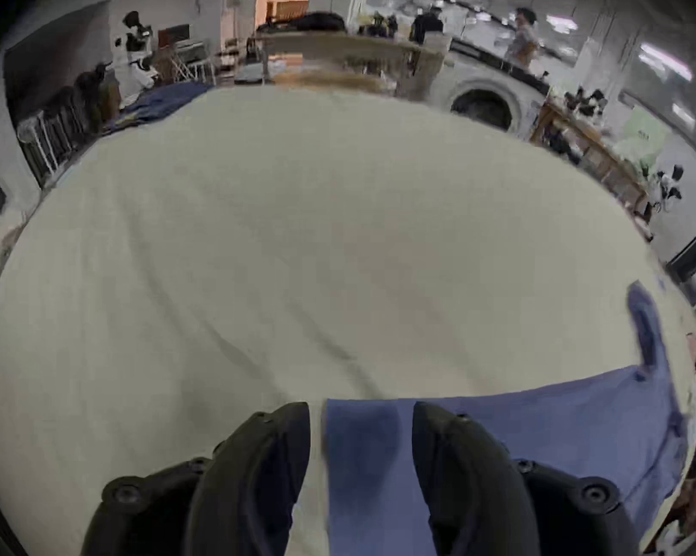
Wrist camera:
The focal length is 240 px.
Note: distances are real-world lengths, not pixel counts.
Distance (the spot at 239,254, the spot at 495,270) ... 243 millimeters
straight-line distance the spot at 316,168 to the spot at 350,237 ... 115 millimeters
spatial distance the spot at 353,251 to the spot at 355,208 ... 54 millimeters
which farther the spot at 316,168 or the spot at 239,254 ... the spot at 316,168
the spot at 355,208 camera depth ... 236 millimeters
